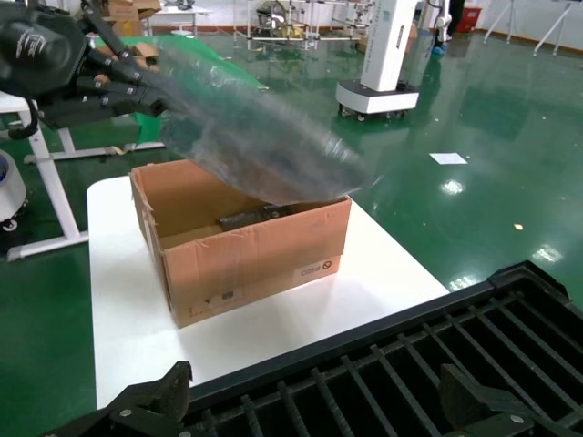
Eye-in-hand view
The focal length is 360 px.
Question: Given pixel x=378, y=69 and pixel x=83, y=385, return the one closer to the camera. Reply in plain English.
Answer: Between pixel x=378, y=69 and pixel x=83, y=385, the lens is nearest to pixel x=83, y=385.

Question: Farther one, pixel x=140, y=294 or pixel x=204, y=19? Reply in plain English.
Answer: Comparing pixel x=140, y=294 with pixel x=204, y=19, the object at greater depth is pixel x=204, y=19.

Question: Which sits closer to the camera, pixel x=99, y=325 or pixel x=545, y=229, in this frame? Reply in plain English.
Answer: Looking at pixel x=99, y=325 and pixel x=545, y=229, what sits nearer the lens is pixel x=99, y=325.

